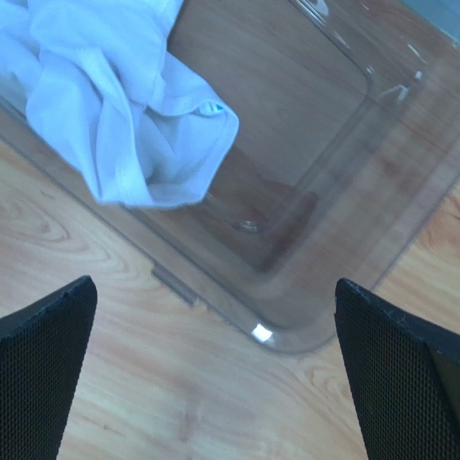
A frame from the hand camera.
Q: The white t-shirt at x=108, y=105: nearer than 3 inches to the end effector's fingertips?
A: no
